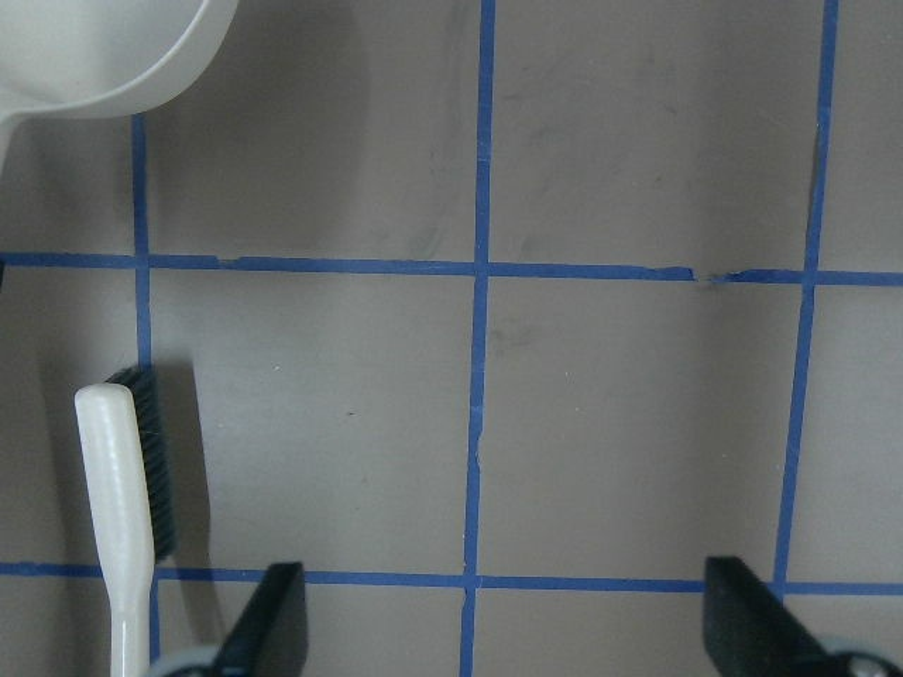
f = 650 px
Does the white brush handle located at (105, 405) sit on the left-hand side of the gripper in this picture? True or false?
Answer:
true
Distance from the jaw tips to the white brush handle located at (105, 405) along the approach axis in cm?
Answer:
26.6
